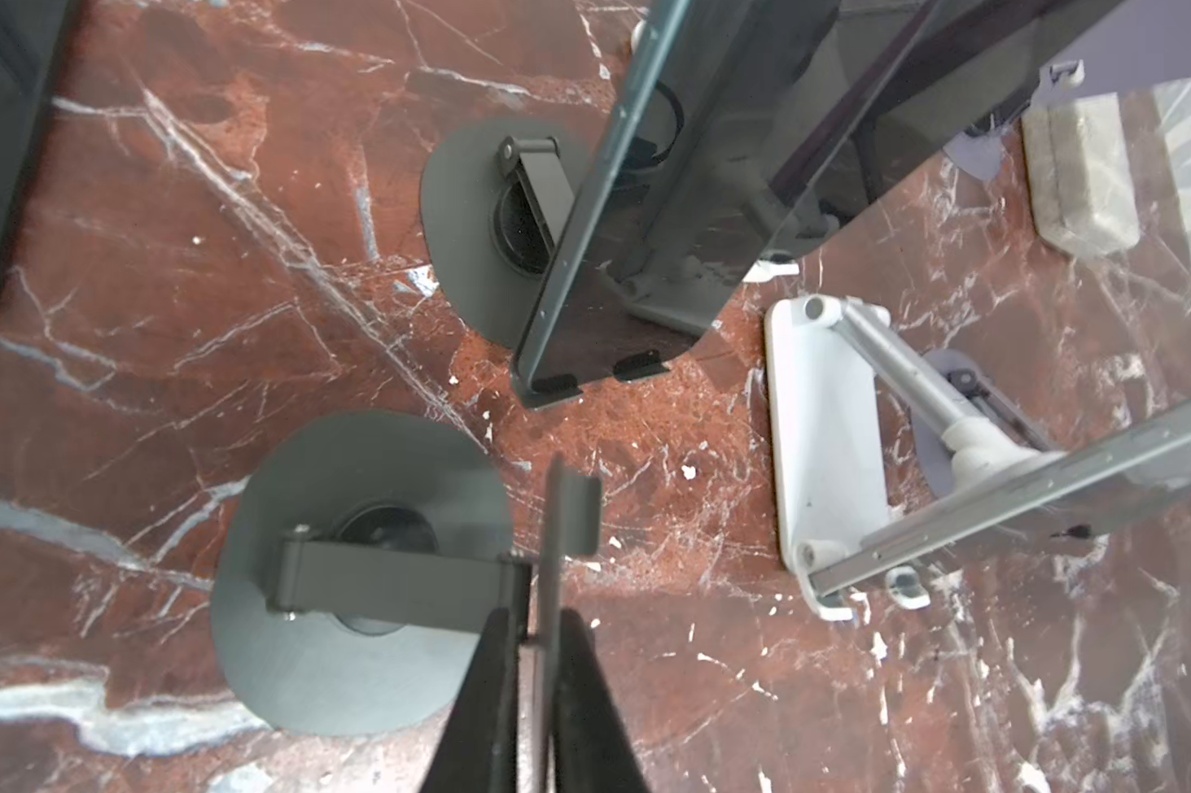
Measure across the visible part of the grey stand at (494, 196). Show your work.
True span ≈ 7.7 cm
Opposite edges: (452, 307), (526, 117)
Span in pixels = √((526 − 452)² + (307 − 117)²) = 204 px
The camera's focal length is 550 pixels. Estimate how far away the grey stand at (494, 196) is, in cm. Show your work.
Distance = focal length × true span ÷ span in pixels = 550 × 7.7 ÷ 204 = 20.8 cm
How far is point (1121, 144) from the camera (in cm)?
39.4
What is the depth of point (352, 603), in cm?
12.9
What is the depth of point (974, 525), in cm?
16.0
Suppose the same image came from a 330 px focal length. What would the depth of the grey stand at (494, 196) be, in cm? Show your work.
Distance = focal length × true span ÷ span in pixels = 330 × 7.7 ÷ 204 = 12.5 cm
